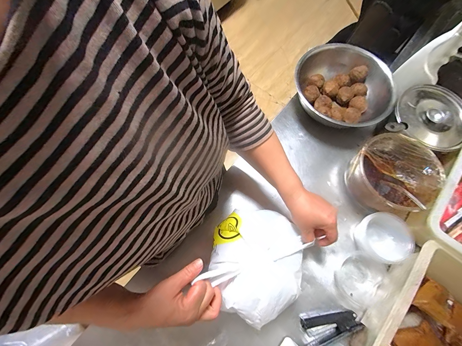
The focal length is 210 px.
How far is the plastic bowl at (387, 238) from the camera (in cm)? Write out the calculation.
Endpoints: (352, 237), (413, 237)
Physical span ≈ 13.6 cm
Span in the image = 413 - 352 = 61 px
Depth = focal length * physical span / span in the image = 210 * 13.6 / 61 = 46.8 cm
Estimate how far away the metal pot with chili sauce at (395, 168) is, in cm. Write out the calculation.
Endpoints: (358, 151), (432, 201)
Physical span ≈ 20.9 cm
Span in the image = sqrt((432 - 358)^2 + (201 - 151)^2) = 89 px
Depth = focal length * physical span / span in the image = 210 * 20.9 / 89 = 49.3 cm
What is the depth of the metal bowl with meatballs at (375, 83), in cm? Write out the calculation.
Endpoints: (295, 85), (394, 85)
Physical span ≈ 27.7 cm
Span in the image = 394 - 295 = 99 px
Depth = focal length * physical span / span in the image = 210 * 27.7 / 99 = 58.8 cm
